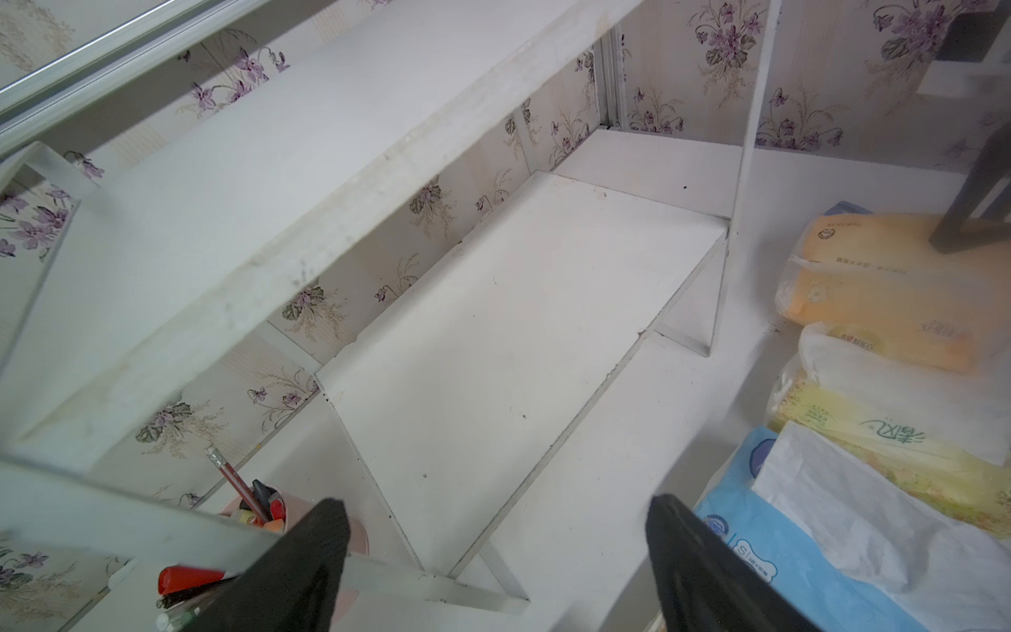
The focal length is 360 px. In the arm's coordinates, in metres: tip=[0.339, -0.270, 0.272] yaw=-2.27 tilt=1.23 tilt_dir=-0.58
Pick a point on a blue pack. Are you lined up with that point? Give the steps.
Blue pack: at (840, 602)
Going straight down, the gripper lands at: (603, 608)
Error right in the image: about 0.138 m
Error up in the image: about -0.006 m
Image right, in the arm's axes = (cos(yaw), sin(yaw)) = (cos(-2.27), sin(-2.27)) = (-0.644, -0.765)
Image up, in the arm's axes = (-sin(yaw), cos(yaw)) = (0.765, -0.644)
Move = error right * image right + error up * image up = 0.138 * (-0.644, -0.765) + (-0.006) * (0.765, -0.644) = (-0.093, -0.102) m
New position = tip + move = (0.339, -0.270) + (-0.093, -0.102) = (0.246, -0.372) m
Distance to move = sqrt((-0.093)^2 + (-0.102)^2) = 0.138 m
Lined up (within 0.02 m)? 0.138 >= 0.02, so no
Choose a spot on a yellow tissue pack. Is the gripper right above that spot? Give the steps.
Yellow tissue pack: at (896, 442)
Going straight down, the gripper lands at: (603, 608)
Error right in the image: about 0.224 m
Error up in the image: about 0.077 m
Image right, in the arm's axes = (cos(yaw), sin(yaw)) = (cos(-2.27), sin(-2.27)) = (-0.644, -0.765)
Image up, in the arm's axes = (-sin(yaw), cos(yaw)) = (0.765, -0.644)
Move = error right * image right + error up * image up = 0.224 * (-0.644, -0.765) + 0.077 * (0.765, -0.644) = (-0.085, -0.221) m
New position = tip + move = (0.339, -0.270) + (-0.085, -0.221) = (0.254, -0.491) m
Distance to move = sqrt((-0.085)^2 + (-0.221)^2) = 0.237 m
Lined up (within 0.02 m)? 0.237 >= 0.02, so no
